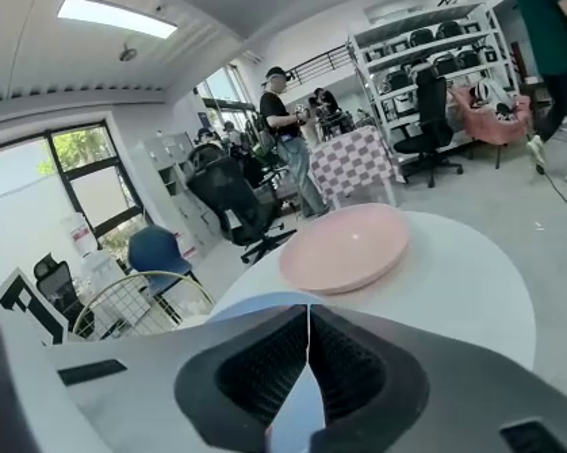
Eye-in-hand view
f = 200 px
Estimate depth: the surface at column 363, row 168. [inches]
63.5in.
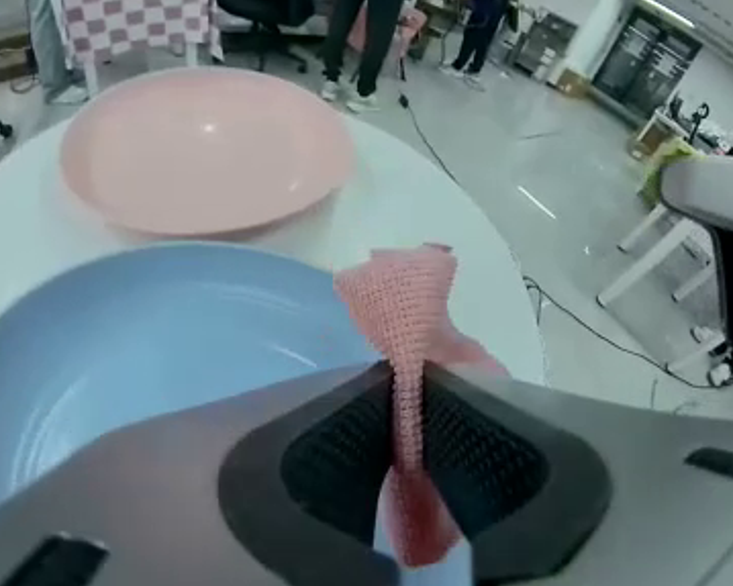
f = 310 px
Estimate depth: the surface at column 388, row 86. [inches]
80.1in.
